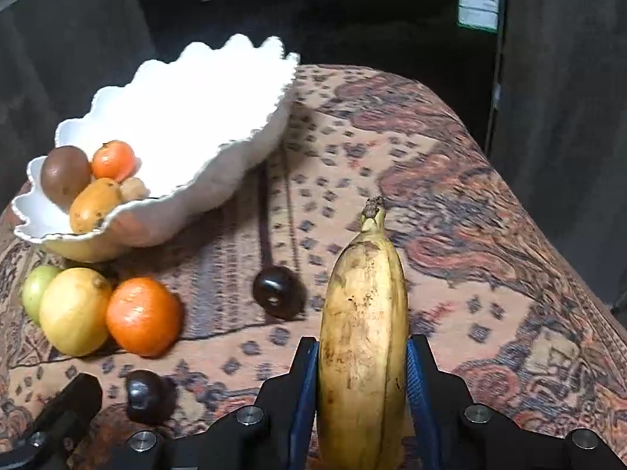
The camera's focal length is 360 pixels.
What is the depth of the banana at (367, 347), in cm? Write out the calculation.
Actual size ≈ 2.7 cm
Edge pixels: (319, 346), (406, 348)
Size in the image = √((406 - 319)² + (348 - 346)²) = 87 px
Depth = focal length · actual size / size in the image = 360 · 2.7 / 87 = 11.2 cm
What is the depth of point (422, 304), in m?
0.188
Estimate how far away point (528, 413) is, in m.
0.143
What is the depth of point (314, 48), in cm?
43.8
